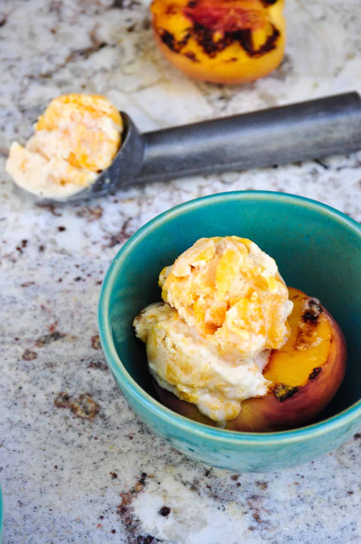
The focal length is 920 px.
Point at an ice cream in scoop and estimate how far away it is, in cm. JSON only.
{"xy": [67, 146], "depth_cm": 46.0}
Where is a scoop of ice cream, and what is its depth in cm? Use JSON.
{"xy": [196, 364], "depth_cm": 33.8}
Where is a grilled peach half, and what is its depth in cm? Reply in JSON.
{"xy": [289, 374], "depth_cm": 33.9}
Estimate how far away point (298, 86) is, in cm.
53.4
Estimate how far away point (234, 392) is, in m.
0.34
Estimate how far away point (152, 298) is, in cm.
38.1
